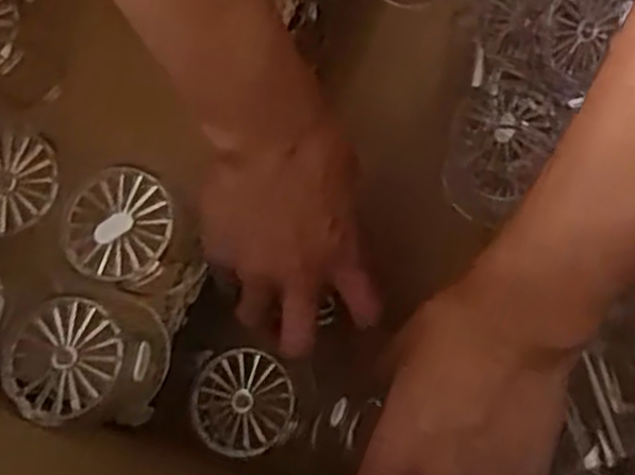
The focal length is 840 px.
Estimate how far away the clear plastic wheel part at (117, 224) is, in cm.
37.6
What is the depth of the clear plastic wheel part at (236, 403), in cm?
42.0
